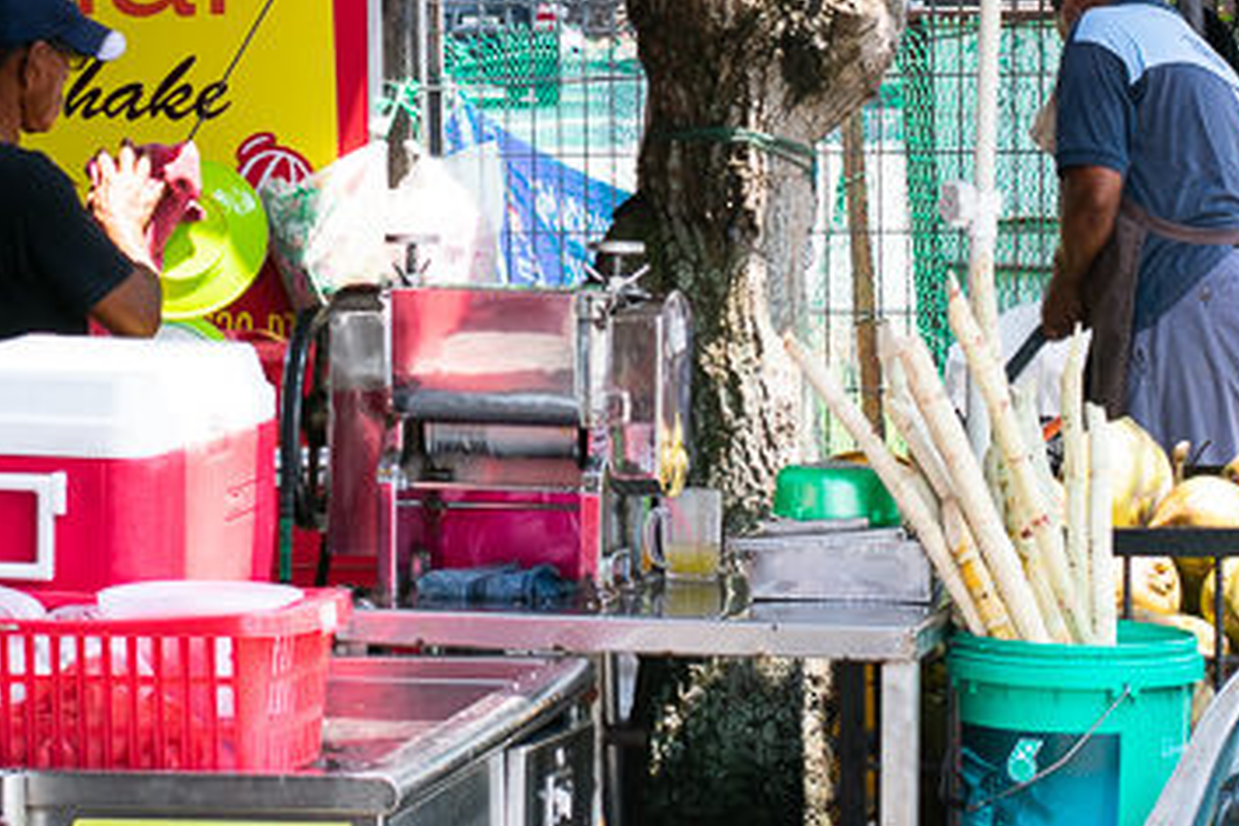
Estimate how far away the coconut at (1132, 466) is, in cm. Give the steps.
Edge pixels: (1126, 419), (1144, 525)
Physical span ≈ 18.6 cm
Apparent span = √((1144 - 1126)² + (525 - 419)²) = 108 px
Focal length ≈ 3360 px
Depth = focal length × physical span / apparent span = 3360 × 18.6 / 108 = 578.7 cm
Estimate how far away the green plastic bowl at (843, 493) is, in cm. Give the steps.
Edge pixels: (771, 505), (899, 513)
Physical span ≈ 20.2 cm
Apparent span = √((899 - 771)² + (513 - 505)²) = 128 px
Depth = focal length × physical span / apparent span = 3360 × 20.2 / 128 = 530.2 cm
